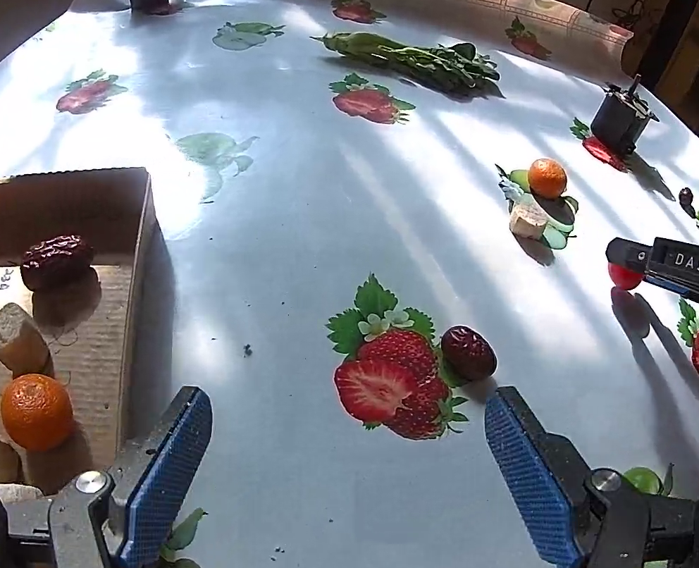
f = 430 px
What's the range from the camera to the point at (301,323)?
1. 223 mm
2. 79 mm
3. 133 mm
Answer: 1
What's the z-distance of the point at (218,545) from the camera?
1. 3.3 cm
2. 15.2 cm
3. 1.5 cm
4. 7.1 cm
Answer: 2
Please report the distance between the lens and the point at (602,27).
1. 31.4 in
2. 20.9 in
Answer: 2
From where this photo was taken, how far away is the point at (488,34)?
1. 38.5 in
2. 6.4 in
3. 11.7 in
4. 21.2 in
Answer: 4
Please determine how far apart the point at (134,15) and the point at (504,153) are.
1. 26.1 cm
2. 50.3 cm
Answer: 2
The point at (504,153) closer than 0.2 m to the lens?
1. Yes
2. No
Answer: 2
